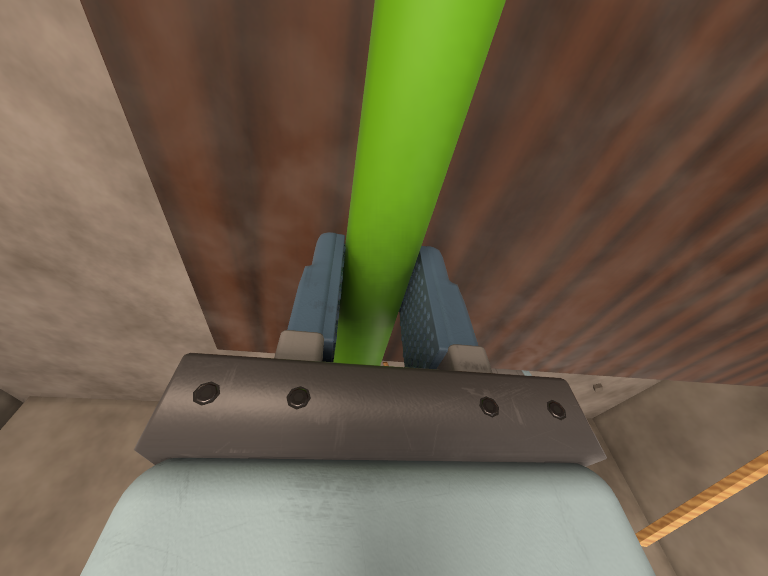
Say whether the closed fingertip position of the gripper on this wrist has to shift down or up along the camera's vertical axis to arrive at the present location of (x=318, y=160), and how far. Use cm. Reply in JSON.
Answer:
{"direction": "up", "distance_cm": 6.3}

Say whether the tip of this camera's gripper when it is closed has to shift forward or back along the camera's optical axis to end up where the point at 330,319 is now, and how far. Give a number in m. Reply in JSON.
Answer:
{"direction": "back", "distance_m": 0.047}

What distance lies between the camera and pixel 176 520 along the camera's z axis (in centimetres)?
4.2

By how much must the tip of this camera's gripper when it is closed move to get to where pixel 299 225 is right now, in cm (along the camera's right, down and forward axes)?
(-5.1, -3.4, 5.4)

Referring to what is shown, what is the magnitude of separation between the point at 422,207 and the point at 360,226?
2.2cm

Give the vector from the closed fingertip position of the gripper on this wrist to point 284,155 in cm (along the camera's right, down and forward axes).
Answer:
(-5.0, -6.5, 2.3)

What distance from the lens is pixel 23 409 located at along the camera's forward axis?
56.35 inches

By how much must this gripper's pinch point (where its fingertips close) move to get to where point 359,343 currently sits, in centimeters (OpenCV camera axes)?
(-0.8, 3.4, 0.6)

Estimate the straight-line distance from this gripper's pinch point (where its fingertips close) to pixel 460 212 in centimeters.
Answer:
8.5

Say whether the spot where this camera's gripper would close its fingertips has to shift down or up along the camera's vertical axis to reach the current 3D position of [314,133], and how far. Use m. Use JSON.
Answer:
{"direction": "up", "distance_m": 0.073}

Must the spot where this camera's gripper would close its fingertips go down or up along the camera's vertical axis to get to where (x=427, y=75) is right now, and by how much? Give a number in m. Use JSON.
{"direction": "up", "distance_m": 0.042}

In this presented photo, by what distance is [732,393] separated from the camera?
1340 mm

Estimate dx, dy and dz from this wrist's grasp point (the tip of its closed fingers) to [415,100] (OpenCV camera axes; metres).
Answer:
(0.012, -0.038, -0.063)

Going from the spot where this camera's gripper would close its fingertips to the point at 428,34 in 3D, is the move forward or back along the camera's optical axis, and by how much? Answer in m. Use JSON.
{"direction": "back", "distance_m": 0.071}

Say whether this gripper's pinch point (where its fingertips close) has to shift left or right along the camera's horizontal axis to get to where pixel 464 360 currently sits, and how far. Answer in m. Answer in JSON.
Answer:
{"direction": "right", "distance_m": 0.027}

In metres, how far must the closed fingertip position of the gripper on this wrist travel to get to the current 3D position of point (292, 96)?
0.09

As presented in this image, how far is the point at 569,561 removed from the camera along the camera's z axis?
0.158 ft

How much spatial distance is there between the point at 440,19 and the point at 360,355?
126 mm

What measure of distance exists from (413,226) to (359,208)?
1.9 cm

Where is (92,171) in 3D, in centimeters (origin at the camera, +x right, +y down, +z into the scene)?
(-70.7, -28.3, 68.7)
